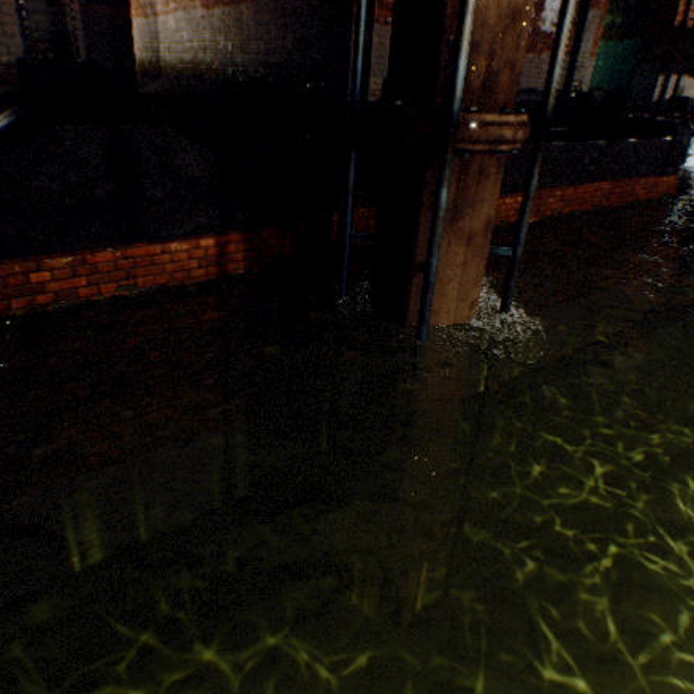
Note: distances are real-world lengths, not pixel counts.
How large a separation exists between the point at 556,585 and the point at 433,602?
176 centimetres

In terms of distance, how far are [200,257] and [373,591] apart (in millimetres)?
4219

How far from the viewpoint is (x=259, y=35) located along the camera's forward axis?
34.0ft

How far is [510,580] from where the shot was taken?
6.92 meters

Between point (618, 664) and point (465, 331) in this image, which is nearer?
point (465, 331)

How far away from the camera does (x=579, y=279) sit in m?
9.69

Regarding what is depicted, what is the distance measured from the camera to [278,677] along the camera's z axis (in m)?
5.64

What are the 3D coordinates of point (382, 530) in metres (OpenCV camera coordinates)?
(0.37, 1.90, 5.59)

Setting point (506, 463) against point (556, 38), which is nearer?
point (556, 38)

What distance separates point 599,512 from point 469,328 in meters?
5.26

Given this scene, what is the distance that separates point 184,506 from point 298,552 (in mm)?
1540

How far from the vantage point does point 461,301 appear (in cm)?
434

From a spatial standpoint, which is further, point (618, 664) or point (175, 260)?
point (618, 664)

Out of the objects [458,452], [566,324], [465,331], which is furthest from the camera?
[566,324]

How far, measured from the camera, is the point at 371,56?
734 cm

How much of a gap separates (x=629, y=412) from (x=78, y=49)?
1080cm

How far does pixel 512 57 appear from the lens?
3463 mm

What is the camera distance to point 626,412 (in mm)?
10158

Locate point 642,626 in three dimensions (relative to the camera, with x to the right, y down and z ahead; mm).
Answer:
(3582, 3347, 6637)

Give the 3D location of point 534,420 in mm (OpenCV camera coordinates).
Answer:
(3343, 1262, 9316)

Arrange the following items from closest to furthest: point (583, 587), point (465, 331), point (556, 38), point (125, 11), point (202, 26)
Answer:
point (556, 38), point (465, 331), point (125, 11), point (583, 587), point (202, 26)

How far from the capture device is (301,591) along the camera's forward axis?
6245 mm

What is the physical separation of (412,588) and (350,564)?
75 centimetres
